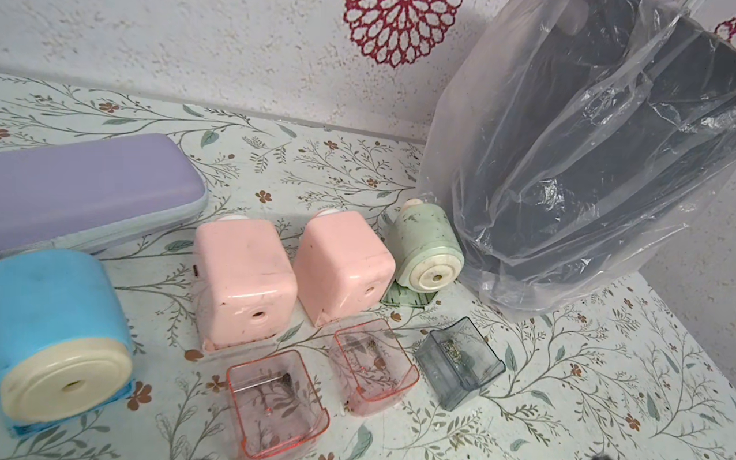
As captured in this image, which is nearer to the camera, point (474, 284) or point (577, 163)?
point (577, 163)

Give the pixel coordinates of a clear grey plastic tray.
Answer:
(468, 382)

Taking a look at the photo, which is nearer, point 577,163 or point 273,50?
point 577,163

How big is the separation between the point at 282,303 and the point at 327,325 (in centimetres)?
8.4

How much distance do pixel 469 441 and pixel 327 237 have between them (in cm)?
19.2

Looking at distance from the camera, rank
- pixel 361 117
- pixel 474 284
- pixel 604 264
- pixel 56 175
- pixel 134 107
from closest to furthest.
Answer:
pixel 56 175 → pixel 604 264 → pixel 474 284 → pixel 134 107 → pixel 361 117

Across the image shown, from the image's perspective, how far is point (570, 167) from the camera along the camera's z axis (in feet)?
0.980

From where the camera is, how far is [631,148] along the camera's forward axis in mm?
273

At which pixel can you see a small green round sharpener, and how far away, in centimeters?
(426, 251), 32.0 centimeters

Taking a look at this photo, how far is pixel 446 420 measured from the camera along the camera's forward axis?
0.995 feet

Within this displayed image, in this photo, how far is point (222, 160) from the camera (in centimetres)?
42.4

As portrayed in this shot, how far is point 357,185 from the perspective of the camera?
474 millimetres

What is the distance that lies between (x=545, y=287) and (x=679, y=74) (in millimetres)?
190

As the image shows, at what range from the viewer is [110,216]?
0.295 meters

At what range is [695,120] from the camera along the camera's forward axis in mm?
250

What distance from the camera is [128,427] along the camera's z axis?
0.240m

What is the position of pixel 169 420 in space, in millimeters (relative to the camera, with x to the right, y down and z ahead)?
(-121, 111, 248)

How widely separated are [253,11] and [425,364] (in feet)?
1.339

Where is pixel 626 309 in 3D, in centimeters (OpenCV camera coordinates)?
(36.5, 10.4, 50.0)
